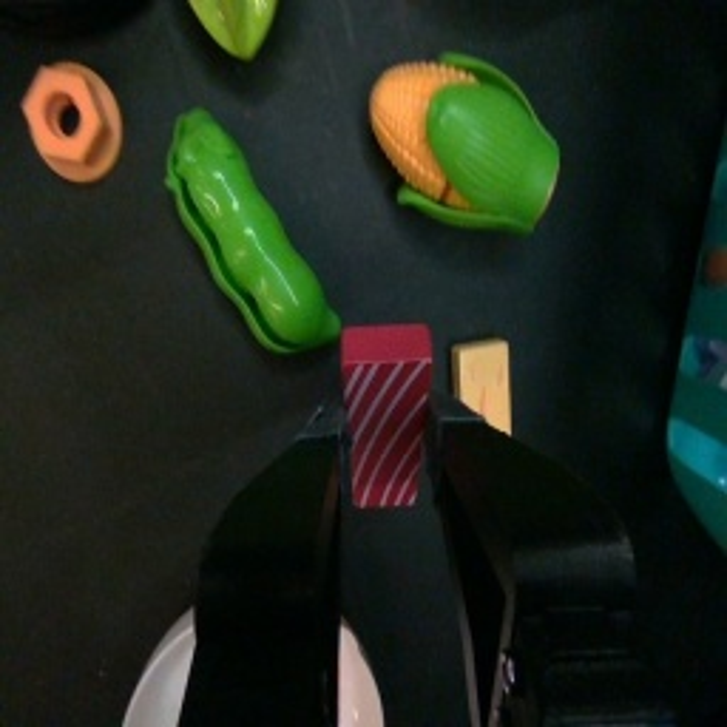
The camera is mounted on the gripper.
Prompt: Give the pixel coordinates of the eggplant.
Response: I don't see the eggplant anywhere in the frame.

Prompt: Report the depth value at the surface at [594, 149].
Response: Somewhere near 212 millimetres.

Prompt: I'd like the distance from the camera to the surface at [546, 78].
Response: 203 millimetres from the camera.

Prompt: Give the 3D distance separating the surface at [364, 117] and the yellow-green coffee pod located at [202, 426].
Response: I don't see the yellow-green coffee pod anywhere in the frame.

